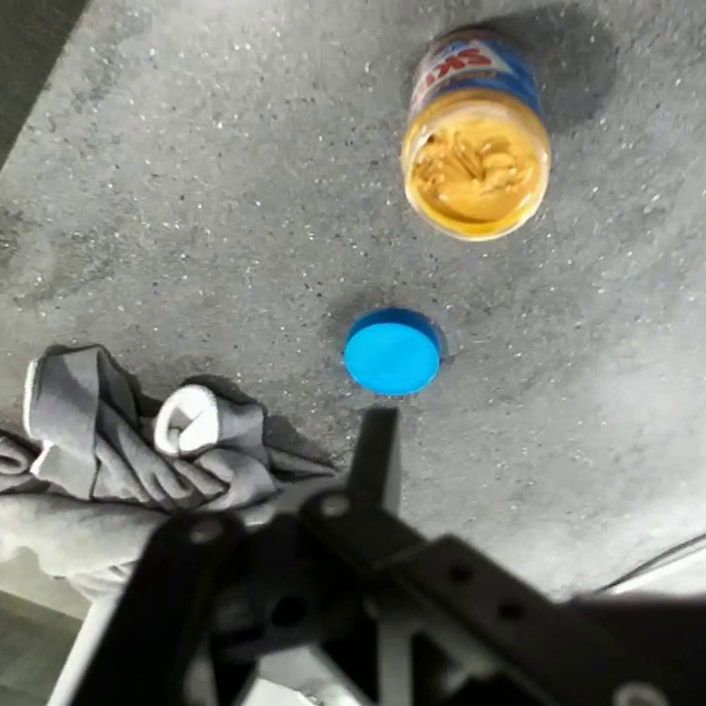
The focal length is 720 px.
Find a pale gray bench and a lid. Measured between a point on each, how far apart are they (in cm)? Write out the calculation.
Pale gray bench: at (656, 324), depth: about 55.3 cm
Lid: at (393, 359), depth: about 54.7 cm
Gap in the image plane: about 20.3 cm
Depth gap = 55.3 - 54.7 = 0.6 cm
Distance = sqrt(gap in the image plane^2 + depth gap^2) = sqrt(20.3^2 + 0.6^2) = 20.3 cm
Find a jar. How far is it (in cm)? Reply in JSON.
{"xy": [476, 168], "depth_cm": 35.2}
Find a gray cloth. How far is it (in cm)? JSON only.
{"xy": [68, 501], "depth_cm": 57.7}
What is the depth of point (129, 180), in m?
0.47
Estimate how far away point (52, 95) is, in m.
0.44
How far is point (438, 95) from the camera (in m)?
0.35
